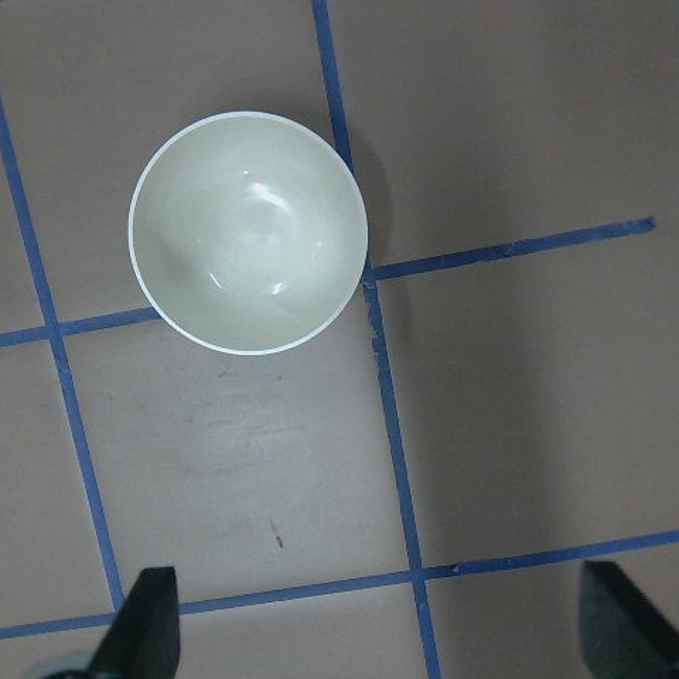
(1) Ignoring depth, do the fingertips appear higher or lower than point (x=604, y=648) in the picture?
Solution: higher
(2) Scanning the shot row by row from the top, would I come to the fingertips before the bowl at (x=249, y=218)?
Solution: no
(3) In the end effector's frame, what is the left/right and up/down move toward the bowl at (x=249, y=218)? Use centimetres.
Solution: left by 6.8 centimetres, up by 11.0 centimetres
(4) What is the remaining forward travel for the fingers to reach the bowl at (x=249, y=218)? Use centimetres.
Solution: 32.4 centimetres
